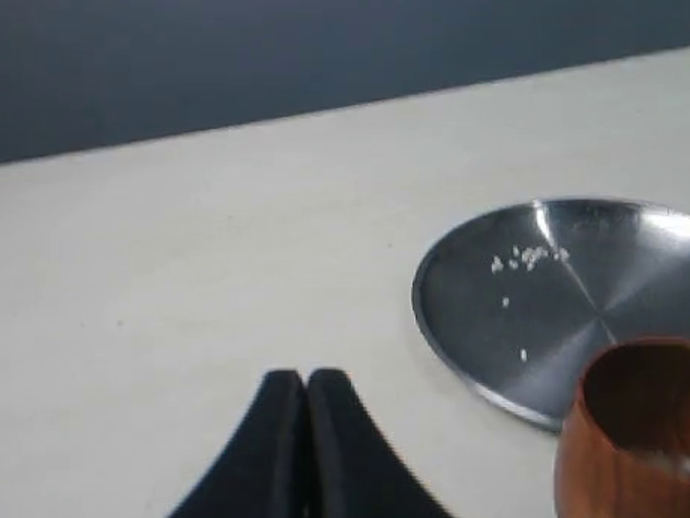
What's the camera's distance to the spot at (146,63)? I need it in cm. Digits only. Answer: 85.8
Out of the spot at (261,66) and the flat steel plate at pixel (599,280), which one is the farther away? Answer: spot at (261,66)
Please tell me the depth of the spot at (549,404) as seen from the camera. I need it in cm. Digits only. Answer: 36.1
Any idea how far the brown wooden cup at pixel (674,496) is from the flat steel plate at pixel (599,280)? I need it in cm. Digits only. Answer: 22.1
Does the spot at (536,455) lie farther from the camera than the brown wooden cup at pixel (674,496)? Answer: yes
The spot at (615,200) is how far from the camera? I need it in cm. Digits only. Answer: 48.5
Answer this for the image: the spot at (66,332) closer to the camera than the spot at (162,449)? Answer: no
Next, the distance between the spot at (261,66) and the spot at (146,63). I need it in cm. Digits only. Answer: 13.8
